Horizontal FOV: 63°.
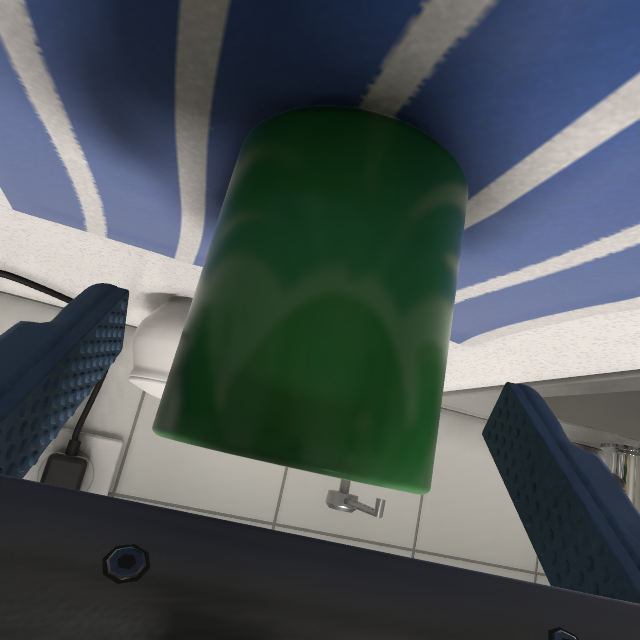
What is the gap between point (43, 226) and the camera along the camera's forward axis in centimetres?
29.9

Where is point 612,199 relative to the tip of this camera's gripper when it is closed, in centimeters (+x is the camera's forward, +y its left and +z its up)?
(0.5, -9.0, 5.0)

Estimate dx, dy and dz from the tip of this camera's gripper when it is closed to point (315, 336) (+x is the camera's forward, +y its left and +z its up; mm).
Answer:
(-33, 0, 10)

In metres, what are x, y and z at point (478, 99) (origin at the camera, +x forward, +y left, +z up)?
(0.129, -0.039, 0.055)

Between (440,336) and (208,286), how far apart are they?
63mm

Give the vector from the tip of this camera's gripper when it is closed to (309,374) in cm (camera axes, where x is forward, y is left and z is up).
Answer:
(-3.5, 0.1, 0.1)

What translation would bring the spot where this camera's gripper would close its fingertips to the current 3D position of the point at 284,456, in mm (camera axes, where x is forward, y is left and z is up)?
(-40, 7, -16)

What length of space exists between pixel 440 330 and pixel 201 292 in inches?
2.56

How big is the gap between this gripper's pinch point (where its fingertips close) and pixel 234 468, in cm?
44.2

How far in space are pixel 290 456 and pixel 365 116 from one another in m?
0.088

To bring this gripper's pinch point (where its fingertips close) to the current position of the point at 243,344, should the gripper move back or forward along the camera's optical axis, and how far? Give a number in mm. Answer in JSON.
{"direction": "back", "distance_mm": 30}

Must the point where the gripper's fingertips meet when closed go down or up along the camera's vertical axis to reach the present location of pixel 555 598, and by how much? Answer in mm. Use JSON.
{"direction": "down", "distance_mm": 22}

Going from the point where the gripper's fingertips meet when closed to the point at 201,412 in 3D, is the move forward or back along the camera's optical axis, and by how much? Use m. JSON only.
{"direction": "back", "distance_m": 0.032}

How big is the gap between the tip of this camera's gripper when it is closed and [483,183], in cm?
7.8

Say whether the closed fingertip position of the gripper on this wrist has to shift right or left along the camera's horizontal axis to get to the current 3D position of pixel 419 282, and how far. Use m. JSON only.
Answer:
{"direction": "right", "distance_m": 0.026}

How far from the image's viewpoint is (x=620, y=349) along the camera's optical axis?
29.0 centimetres

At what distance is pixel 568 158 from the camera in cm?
14.2

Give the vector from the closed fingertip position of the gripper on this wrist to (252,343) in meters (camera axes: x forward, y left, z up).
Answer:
(-0.031, 0.015, 0.008)

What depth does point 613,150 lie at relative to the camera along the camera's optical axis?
5.32 inches

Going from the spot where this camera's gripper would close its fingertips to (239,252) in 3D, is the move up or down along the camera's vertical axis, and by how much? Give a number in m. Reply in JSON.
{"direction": "up", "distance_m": 0.031}
